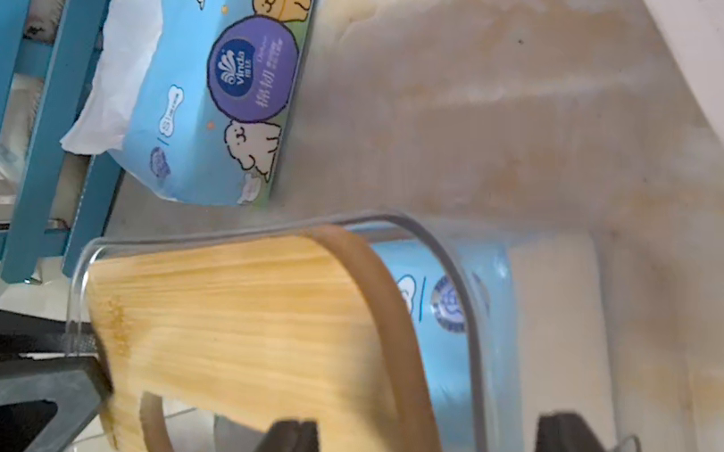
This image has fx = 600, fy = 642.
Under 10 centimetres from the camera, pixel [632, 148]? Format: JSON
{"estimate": false}
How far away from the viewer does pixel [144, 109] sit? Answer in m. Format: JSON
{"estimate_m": 0.309}
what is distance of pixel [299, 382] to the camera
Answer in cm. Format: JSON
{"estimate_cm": 12.8}
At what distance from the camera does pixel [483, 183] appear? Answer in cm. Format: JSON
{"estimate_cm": 23.3}
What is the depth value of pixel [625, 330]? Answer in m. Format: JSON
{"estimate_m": 0.195}
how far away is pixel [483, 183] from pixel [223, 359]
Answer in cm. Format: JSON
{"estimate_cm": 12.1}
